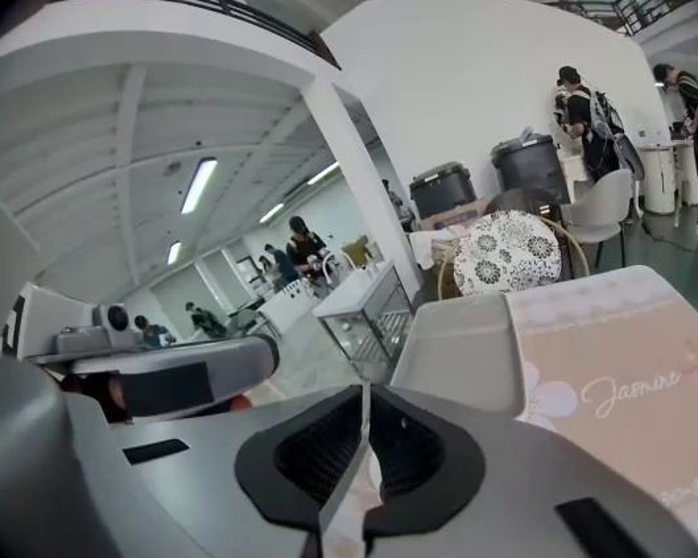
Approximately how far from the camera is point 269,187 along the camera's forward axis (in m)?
4.028

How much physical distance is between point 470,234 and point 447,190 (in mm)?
1075

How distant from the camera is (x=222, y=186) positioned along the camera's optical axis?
9.169 ft

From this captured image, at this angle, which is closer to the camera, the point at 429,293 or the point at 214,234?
the point at 429,293

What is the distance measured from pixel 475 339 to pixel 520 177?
1.722m

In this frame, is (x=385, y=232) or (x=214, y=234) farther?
(x=214, y=234)

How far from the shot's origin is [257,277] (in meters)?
5.100

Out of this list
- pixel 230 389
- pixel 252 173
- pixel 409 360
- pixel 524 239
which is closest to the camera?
pixel 230 389

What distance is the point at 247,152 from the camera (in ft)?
7.848

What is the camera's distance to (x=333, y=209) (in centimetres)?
552.6

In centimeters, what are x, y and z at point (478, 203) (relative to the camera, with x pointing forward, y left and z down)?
(136.4, -102.2, -61.5)

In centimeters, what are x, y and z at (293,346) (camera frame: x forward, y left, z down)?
(310.6, 91.6, 109.4)

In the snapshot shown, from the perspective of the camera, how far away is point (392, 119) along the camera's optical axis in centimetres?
201.6

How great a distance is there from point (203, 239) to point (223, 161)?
2638 mm

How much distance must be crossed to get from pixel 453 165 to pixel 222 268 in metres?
5.359

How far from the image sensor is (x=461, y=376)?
0.284 metres

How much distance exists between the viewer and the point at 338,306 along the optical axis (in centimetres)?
134.8

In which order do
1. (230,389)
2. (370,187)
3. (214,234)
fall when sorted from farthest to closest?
(214,234), (370,187), (230,389)

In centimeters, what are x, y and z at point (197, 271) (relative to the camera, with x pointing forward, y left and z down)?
(445.4, 387.3, -23.8)

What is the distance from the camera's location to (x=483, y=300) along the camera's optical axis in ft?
1.310

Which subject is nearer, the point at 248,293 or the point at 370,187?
the point at 370,187

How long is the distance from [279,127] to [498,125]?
2.602 metres

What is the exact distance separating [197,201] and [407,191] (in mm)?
2729
